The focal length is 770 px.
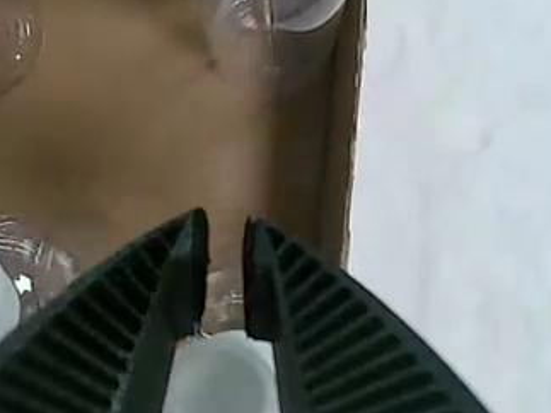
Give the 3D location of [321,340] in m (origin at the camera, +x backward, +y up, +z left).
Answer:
(-0.108, -0.018, -0.006)

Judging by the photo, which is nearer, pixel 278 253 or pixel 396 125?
pixel 278 253

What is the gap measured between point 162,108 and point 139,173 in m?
0.025

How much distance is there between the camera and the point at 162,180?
27.2cm

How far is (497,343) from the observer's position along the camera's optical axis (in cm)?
26.6

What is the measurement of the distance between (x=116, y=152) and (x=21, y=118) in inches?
1.47

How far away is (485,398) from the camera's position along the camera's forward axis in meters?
0.265

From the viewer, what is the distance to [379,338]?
0.351 ft

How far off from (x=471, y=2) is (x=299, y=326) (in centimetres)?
19.9

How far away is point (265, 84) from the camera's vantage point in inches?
10.11

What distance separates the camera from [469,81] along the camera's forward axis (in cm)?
27.2

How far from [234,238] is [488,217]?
0.290 ft

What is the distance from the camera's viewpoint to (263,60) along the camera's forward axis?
0.232 meters

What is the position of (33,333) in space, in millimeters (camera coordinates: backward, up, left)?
(-104, -17, 32)

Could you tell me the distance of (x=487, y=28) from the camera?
0.897 feet

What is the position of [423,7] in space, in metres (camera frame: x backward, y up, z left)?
(-0.275, 0.072, -0.054)

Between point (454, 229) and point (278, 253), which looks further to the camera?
point (454, 229)

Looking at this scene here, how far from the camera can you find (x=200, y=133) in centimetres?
27.3

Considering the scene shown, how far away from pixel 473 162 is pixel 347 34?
0.065m

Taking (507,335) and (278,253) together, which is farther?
(507,335)

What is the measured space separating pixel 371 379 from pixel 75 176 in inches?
7.68
